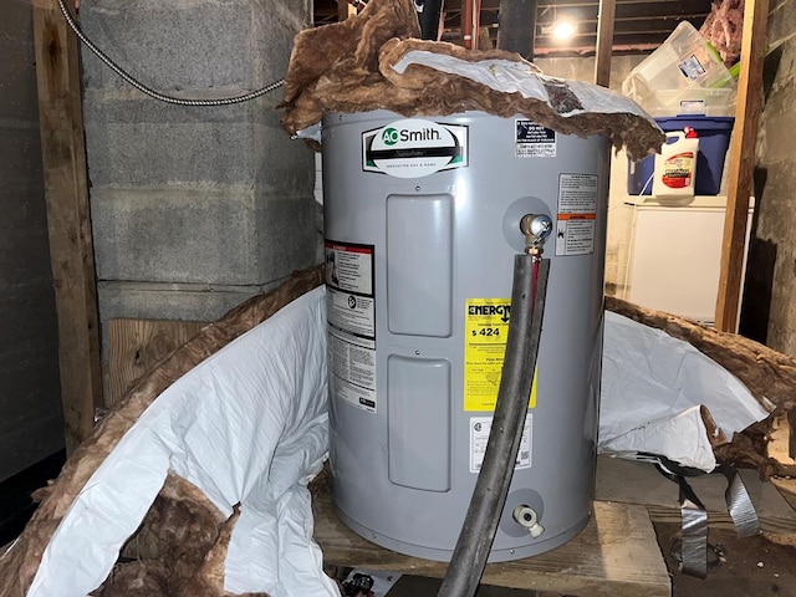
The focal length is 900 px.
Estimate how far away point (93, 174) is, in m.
1.810
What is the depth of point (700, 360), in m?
1.892
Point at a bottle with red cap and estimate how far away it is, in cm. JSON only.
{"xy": [677, 164], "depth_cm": 308.2}
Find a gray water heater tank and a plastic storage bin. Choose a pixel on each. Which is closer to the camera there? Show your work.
Gray water heater tank: pixel (457, 323), depth ≈ 147.9 cm
Plastic storage bin: pixel (678, 69), depth ≈ 330.6 cm
Comparison: 147.9 < 330.6
Answer: gray water heater tank
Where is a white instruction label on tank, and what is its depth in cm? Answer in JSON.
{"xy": [351, 322], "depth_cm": 156.6}
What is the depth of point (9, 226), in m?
1.793
